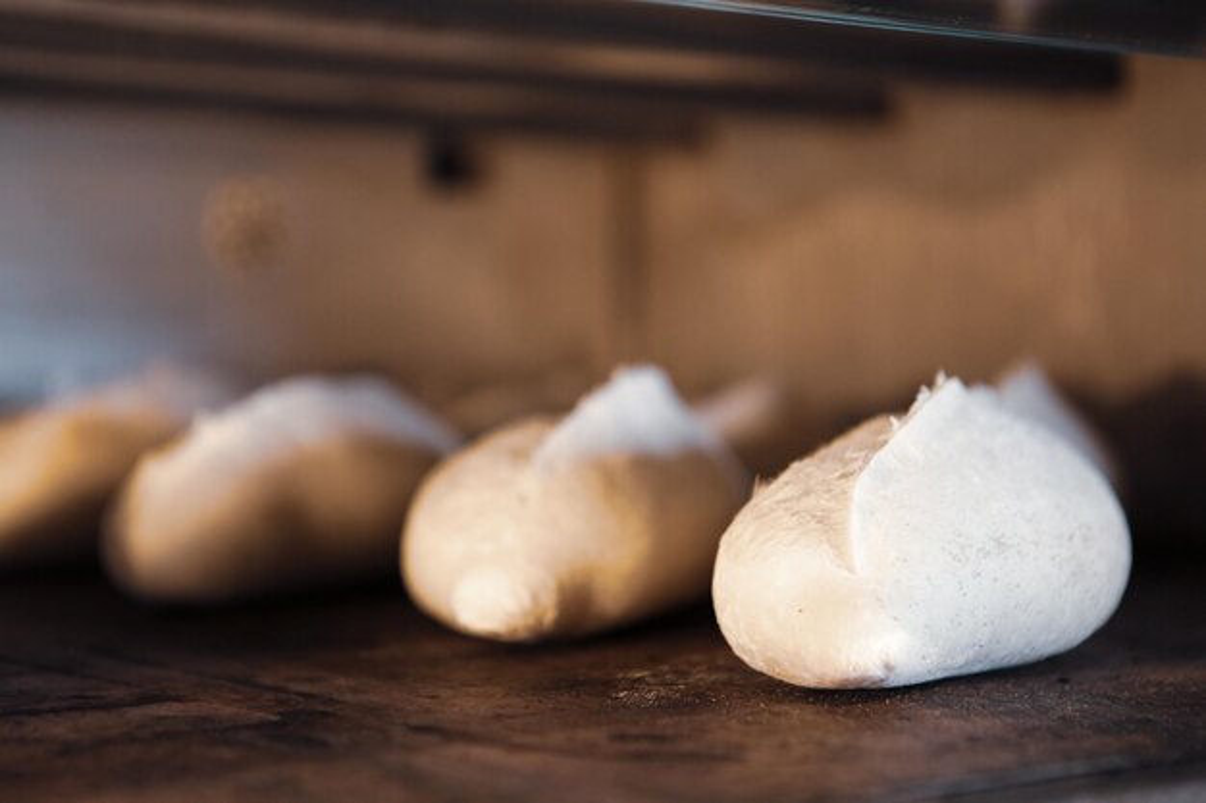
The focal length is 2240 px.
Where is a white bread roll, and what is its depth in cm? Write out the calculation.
Location: (921, 549)
Edge pixels: (713, 595), (1118, 507)
Size in the image = sqrt((1118 - 713)^2 + (595 - 507)^2) = 414 px
Real size: about 9.5 cm
Depth = focal length * real size / size in the image = 2240 * 9.5 / 414 = 51.4 cm
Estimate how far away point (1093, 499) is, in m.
0.54
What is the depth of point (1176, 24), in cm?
59.8
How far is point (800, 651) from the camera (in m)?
0.50
